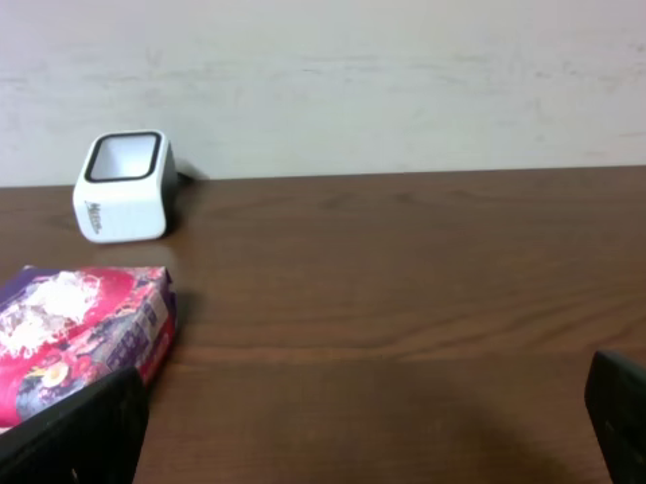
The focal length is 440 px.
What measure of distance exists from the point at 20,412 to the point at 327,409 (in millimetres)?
171

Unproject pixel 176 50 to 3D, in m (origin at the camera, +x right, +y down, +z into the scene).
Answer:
(-0.174, -0.231, 0.537)

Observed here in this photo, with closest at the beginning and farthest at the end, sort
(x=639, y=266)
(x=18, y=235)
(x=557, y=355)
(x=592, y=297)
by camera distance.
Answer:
(x=557, y=355), (x=592, y=297), (x=639, y=266), (x=18, y=235)

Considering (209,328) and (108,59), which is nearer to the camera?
(209,328)

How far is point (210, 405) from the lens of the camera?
296mm

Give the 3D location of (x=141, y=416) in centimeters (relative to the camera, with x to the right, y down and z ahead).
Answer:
(-3.9, 3.8, 9.7)

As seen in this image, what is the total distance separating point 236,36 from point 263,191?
0.188 metres

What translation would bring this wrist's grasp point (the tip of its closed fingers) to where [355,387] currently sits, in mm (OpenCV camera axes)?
(16, 65, 203)

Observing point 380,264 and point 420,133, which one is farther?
point 420,133

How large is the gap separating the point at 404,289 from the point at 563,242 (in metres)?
0.185

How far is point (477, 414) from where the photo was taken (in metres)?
0.270

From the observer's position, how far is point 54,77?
0.560m

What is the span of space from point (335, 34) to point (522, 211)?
305 millimetres

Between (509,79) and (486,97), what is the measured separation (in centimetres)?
3.4

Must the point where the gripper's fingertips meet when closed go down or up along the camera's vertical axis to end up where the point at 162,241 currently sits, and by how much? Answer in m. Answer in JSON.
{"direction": "up", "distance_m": 0.035}

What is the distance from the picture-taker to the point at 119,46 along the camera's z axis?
1.763ft

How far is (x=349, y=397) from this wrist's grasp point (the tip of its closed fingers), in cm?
20.9

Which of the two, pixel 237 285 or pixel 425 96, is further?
pixel 425 96

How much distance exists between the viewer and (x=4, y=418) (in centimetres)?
25.0

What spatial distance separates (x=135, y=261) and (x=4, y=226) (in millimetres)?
204

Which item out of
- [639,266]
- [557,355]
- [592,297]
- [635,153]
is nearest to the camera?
[557,355]

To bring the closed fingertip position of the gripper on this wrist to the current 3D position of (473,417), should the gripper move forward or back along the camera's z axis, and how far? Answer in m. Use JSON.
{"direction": "forward", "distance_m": 0.174}

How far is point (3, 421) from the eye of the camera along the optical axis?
251 mm

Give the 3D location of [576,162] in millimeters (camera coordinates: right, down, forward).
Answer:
(358, -113, 587)

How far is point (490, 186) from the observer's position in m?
0.553

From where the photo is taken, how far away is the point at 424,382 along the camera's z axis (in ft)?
0.968

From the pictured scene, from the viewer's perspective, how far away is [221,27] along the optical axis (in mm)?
521
